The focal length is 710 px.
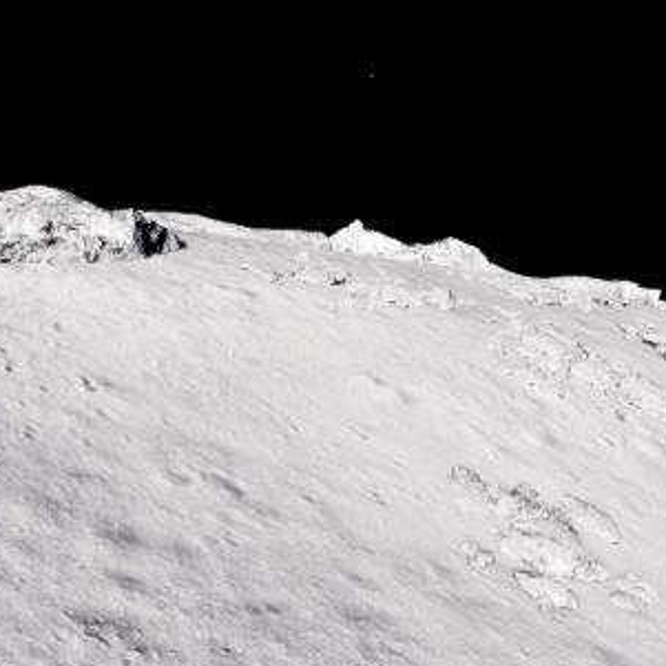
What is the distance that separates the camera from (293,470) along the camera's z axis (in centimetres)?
1629

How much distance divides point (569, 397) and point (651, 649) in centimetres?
1268

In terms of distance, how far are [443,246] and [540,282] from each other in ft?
23.2

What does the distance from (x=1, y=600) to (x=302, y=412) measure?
10299 mm

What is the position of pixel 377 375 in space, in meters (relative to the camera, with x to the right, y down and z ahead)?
(1.53, 1.43, 23.06)

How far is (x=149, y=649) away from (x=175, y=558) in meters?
2.27

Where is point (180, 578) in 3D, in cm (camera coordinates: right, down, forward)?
(-239, 395, 1140)

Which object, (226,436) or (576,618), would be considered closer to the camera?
(576,618)

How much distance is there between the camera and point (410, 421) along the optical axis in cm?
2038

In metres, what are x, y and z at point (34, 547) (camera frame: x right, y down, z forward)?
(-4.53, 3.33, 11.20)

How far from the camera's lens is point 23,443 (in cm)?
1429

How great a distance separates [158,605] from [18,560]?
215 centimetres

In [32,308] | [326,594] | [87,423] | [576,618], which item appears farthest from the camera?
[32,308]

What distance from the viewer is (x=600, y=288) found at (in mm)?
51030

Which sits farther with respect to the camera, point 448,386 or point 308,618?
point 448,386

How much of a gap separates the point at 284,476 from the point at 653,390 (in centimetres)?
1695

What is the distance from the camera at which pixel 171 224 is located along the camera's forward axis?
38.0 meters

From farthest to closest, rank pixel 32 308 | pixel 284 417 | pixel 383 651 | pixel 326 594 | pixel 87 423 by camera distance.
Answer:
pixel 32 308
pixel 284 417
pixel 87 423
pixel 326 594
pixel 383 651

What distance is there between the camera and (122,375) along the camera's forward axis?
19028 mm

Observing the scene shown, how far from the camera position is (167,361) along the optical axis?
20603 millimetres

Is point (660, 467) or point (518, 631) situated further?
point (660, 467)

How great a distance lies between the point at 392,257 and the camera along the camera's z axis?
147 feet

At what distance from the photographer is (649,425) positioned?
2417 cm
